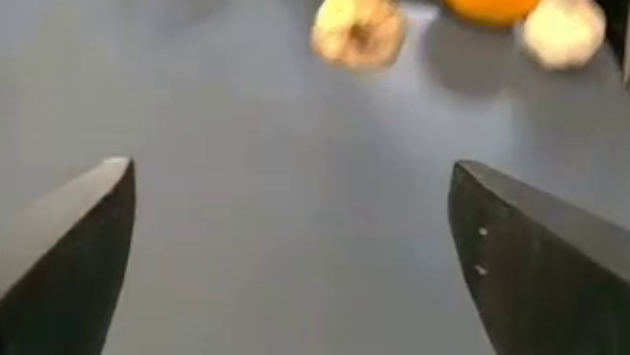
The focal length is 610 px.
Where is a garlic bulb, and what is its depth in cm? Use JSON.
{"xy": [564, 23], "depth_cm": 44.5}
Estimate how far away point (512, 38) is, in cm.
48.6
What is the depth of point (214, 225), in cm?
32.9
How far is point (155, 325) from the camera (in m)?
0.28
